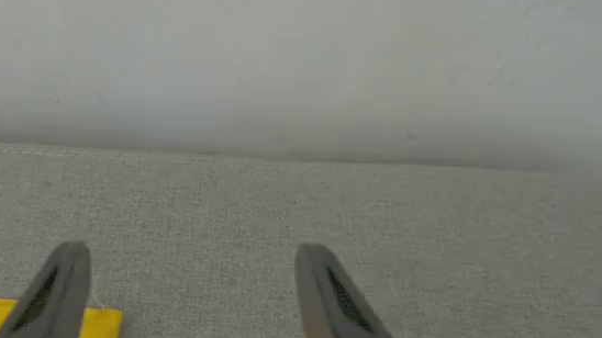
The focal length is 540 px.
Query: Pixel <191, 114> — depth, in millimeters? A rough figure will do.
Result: approx. 397 mm
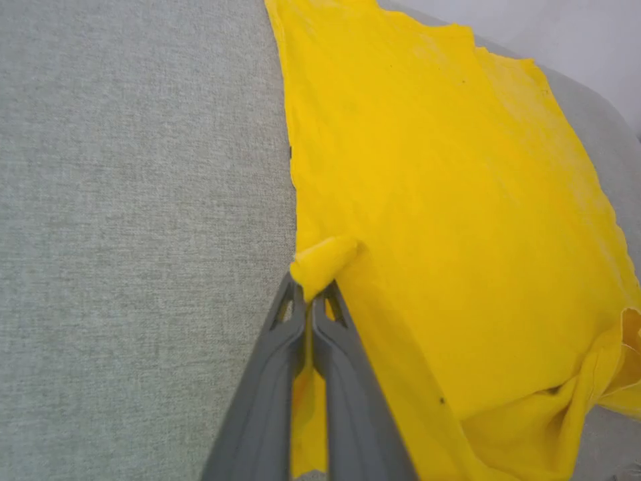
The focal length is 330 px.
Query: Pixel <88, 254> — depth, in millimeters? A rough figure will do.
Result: approx. 131 mm
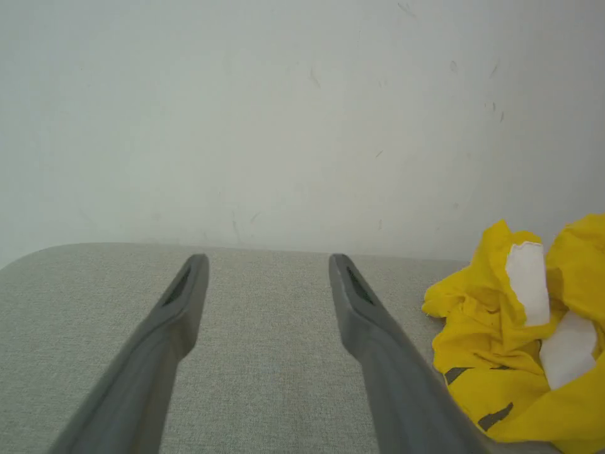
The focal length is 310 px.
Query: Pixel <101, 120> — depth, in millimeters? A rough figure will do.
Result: approx. 460 mm
